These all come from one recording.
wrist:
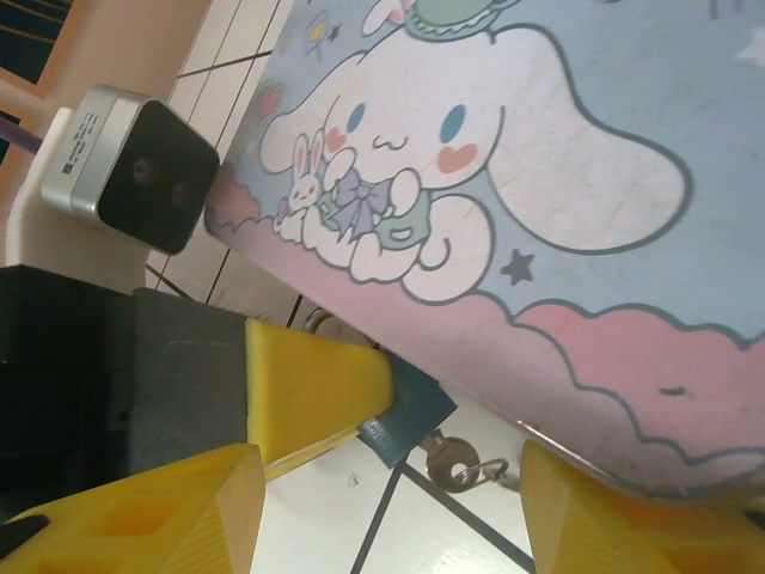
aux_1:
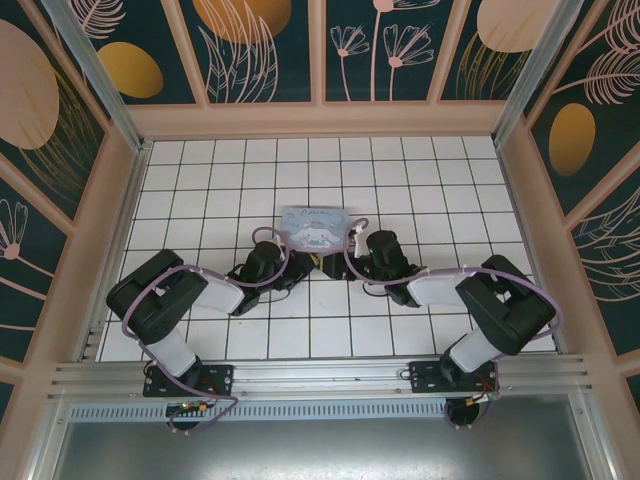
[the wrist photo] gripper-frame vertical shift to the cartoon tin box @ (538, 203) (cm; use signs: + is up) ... 5
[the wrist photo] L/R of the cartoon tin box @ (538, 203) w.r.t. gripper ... right
